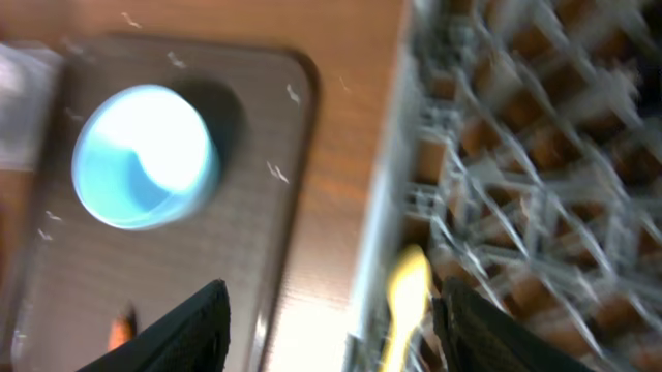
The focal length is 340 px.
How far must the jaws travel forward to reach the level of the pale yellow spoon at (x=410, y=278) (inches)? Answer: 4.5
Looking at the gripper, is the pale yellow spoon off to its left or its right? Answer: right
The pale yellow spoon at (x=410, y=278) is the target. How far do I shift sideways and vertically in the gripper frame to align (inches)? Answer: 2.2 right; 3.4 down
